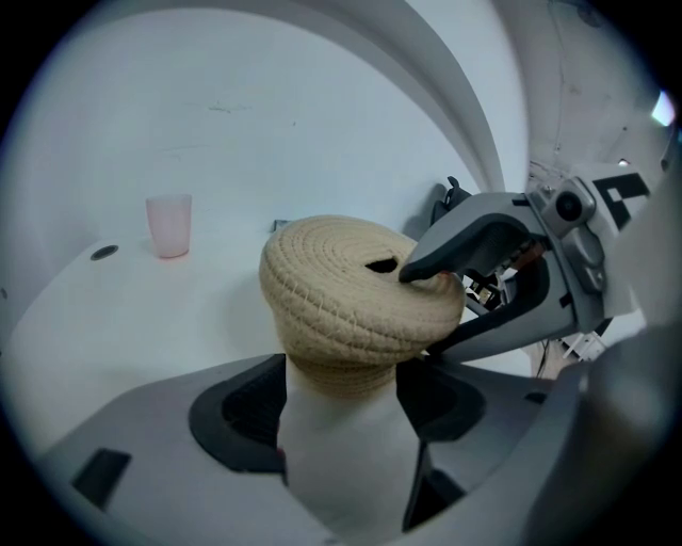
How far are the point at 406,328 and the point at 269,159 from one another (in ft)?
1.447

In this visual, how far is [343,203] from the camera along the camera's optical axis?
0.491m

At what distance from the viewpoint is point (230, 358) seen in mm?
115

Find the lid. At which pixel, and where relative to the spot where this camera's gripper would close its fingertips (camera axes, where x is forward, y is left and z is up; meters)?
(341,289), offset (-0.037, 0.009, 0.046)

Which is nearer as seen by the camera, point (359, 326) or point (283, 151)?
point (359, 326)

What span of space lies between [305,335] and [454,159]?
3.608ft

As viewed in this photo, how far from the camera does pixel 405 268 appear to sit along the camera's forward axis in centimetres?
10.6

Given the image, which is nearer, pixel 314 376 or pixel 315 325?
pixel 315 325

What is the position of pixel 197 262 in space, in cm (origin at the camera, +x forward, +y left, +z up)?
(20.9, 23.6, 1.6)

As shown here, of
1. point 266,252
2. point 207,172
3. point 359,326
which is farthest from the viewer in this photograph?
point 207,172

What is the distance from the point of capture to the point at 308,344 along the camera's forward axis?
0.066m

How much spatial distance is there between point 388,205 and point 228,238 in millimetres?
553

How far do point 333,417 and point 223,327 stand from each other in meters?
0.133

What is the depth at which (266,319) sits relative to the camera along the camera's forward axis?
0.540 ft

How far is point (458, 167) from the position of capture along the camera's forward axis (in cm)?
73.1

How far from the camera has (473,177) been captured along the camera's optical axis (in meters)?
0.885

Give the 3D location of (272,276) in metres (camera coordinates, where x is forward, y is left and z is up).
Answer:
(0.075, 0.035, -0.002)

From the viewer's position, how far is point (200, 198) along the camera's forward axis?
0.279m
